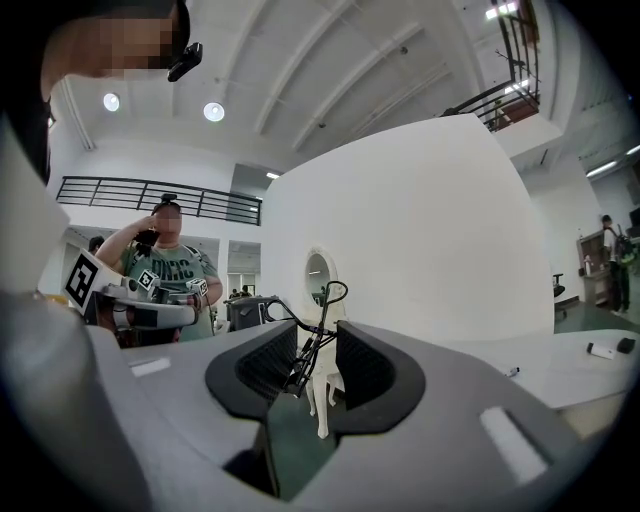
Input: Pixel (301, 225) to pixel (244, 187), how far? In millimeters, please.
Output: 3529 mm.
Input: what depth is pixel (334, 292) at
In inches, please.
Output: 53.8 in.
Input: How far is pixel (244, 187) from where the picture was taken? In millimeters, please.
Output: 4259 mm.
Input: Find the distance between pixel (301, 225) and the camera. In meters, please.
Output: 2.010 m.
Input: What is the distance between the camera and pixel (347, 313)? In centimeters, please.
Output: 125.2 cm.
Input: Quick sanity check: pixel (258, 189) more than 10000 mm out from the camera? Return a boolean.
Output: False
